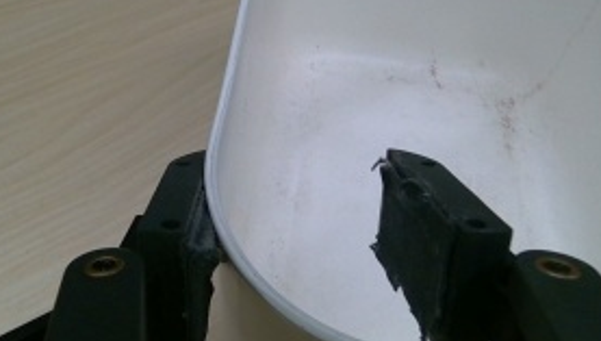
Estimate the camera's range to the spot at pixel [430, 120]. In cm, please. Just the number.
29.3
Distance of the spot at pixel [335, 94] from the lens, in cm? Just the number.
29.7
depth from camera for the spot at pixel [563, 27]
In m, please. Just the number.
0.286
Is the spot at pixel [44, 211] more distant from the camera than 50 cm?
No.
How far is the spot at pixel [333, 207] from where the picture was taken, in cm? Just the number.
25.4
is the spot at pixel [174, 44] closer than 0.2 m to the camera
No.
